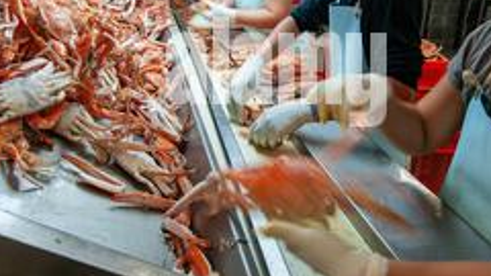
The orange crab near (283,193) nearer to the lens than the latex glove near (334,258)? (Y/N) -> N
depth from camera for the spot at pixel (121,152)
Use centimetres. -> 98.5 cm
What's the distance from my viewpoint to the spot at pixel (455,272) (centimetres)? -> 55.3 cm
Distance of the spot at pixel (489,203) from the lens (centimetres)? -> 85.3 cm
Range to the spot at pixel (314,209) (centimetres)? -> 76.3 cm
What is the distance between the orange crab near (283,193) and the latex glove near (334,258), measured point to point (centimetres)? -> 19.1 cm
